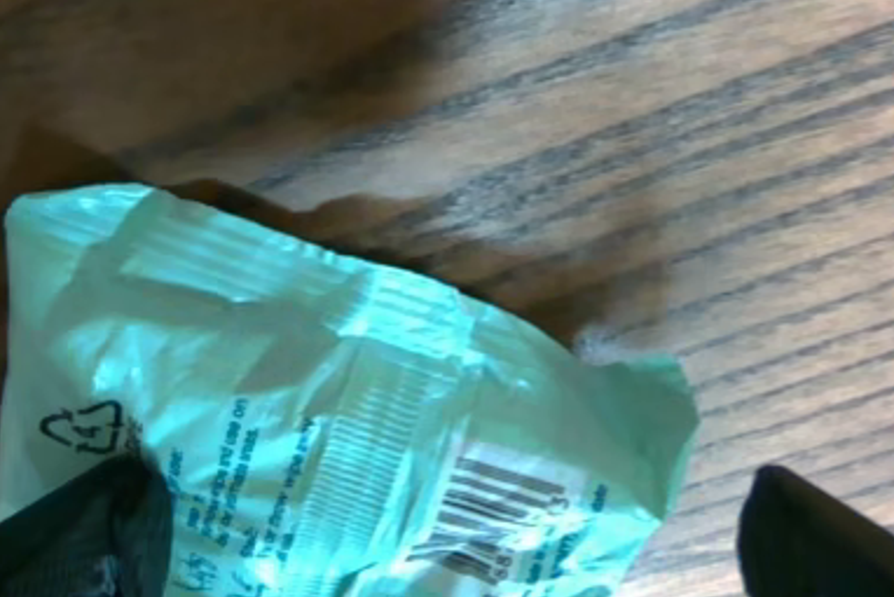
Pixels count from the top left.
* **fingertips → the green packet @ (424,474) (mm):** 12
